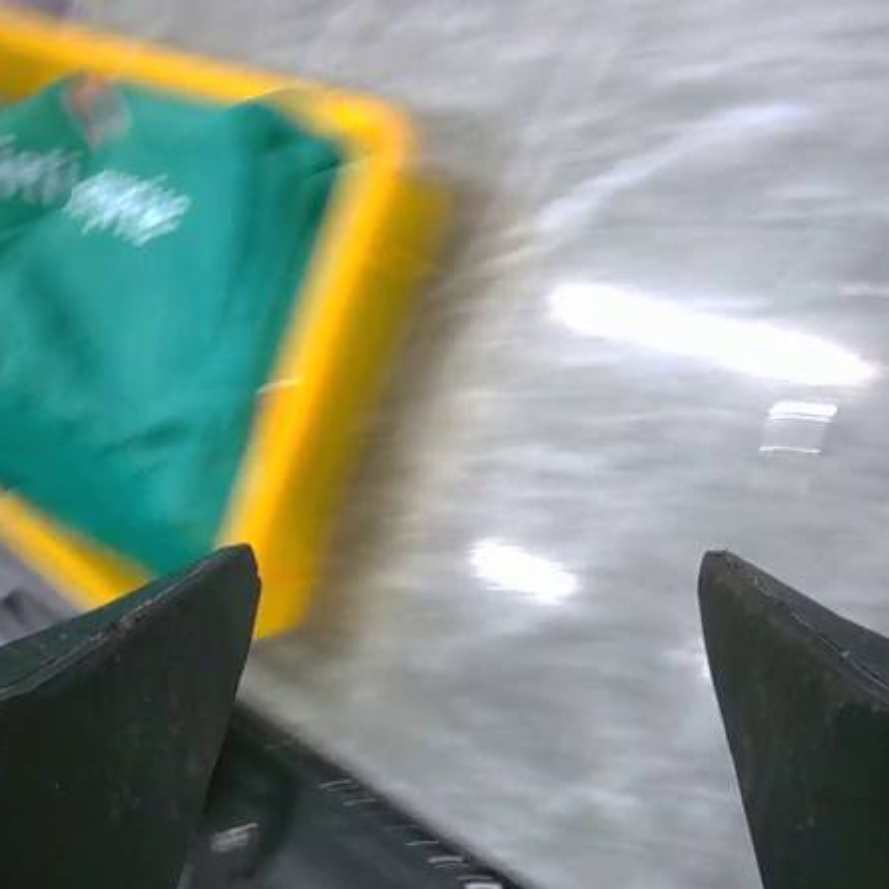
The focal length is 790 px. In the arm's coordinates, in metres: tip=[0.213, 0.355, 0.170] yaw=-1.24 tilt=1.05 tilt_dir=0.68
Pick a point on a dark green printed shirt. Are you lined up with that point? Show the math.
Dark green printed shirt: at (48, 339)
Where the gripper would land if lowered vertically: (715, 553)
Error right in the picture ≈ -0.329 m
Error up in the picture ≈ 0.109 m
Picture right, in the arm's axes = (cos(yaw), sin(yaw)) = (cos(-1.24), sin(-1.24)) = (0.325, -0.946)
Picture up, in the arm's axes = (-sin(yaw), cos(yaw)) = (0.946, 0.325)
Move = error right × picture right + error up × picture up = -0.329 × (0.325, -0.946) + 0.109 × (0.946, 0.325) = (-0.004, 0.347) m
Target = tip + move = (0.213, 0.355) + (-0.004, 0.347) = (0.209, 0.702) m
Distance to move = √((-0.004)² + 0.347²) = 0.347 m
Lined up (within 0.02 m)? 0.347 ≥ 0.02, so no
